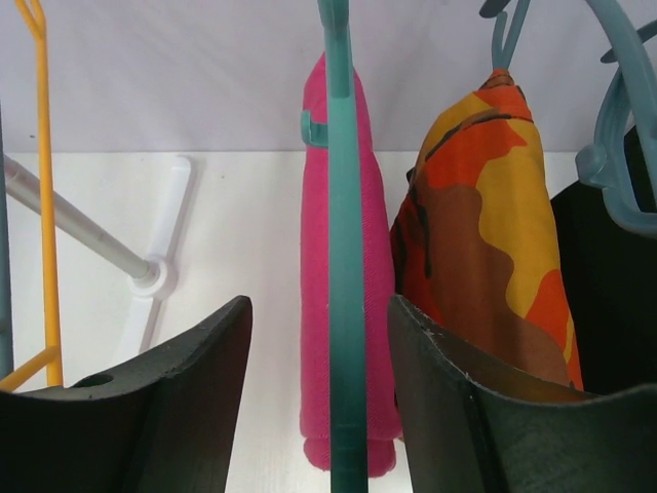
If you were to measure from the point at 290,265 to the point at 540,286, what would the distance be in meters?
0.373

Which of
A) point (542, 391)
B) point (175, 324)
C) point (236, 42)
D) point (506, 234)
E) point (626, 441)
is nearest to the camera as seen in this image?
point (626, 441)

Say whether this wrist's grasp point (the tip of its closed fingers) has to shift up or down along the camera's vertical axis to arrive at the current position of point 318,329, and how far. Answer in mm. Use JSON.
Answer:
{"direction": "down", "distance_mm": 20}

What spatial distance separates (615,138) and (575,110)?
0.435m

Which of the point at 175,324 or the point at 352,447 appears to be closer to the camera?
the point at 352,447

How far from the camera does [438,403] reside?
84 millimetres

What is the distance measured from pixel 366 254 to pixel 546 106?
41.8 cm

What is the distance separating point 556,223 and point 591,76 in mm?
287

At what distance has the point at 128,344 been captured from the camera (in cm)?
48.5

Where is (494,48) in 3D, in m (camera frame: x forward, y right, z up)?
(0.258, 0.108, 0.130)

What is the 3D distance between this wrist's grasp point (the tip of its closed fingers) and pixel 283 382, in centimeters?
35.7

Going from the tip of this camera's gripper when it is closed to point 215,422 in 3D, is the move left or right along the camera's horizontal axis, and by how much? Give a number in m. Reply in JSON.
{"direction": "left", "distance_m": 0.024}

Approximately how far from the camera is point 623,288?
224mm

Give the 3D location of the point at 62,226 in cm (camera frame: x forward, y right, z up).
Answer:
(36.1, -24.2, 2.1)

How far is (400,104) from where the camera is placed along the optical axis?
1.664 ft

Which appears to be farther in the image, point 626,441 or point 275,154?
point 275,154

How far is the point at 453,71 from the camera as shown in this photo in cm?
45.6

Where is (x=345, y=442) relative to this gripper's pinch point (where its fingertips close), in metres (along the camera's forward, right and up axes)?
(-0.038, 0.008, -0.033)

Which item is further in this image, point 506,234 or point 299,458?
point 299,458

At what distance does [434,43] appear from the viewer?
0.422m

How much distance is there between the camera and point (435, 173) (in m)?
0.252

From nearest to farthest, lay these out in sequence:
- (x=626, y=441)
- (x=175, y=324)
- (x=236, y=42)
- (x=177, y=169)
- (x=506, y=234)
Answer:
(x=626, y=441), (x=506, y=234), (x=236, y=42), (x=175, y=324), (x=177, y=169)

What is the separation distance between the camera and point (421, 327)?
0.110 metres

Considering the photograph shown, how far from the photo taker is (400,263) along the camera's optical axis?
31.3cm

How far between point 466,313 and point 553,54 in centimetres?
36.4

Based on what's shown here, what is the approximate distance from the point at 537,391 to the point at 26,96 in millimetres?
662

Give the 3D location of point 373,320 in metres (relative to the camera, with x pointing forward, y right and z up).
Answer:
(0.194, 0.021, -0.034)
